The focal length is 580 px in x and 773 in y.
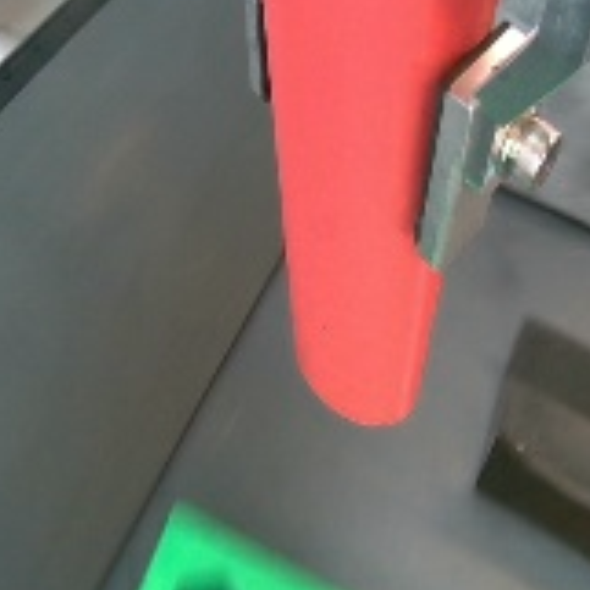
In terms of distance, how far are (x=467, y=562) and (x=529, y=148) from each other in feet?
1.112

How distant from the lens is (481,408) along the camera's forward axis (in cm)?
45.0

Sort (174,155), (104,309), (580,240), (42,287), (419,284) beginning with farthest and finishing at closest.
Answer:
(580,240), (174,155), (104,309), (42,287), (419,284)

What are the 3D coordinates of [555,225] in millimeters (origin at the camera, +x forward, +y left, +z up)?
(527, -245, 49)

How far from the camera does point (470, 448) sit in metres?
0.436

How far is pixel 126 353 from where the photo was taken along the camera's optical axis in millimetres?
419

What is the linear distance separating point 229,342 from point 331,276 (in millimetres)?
304

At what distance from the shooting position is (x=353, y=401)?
0.223 metres

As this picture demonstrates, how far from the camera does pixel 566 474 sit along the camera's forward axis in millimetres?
416

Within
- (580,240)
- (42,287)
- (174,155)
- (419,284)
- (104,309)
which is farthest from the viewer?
(580,240)

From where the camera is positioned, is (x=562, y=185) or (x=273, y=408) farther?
(x=562, y=185)

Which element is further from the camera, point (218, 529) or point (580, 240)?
point (580, 240)

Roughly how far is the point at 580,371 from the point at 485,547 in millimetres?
126

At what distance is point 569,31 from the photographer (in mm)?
94

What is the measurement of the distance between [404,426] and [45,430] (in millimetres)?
255

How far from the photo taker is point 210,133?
474 mm

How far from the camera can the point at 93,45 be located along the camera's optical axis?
16.33 inches

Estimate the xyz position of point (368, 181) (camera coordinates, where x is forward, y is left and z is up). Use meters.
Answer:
(0.149, -0.019, 0.022)

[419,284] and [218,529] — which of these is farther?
[218,529]

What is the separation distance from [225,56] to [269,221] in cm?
11.2

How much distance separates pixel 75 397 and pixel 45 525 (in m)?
0.063

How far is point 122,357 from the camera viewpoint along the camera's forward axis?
0.417 m

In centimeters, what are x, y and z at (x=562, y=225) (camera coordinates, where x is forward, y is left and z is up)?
(52.7, -25.2, 4.9)
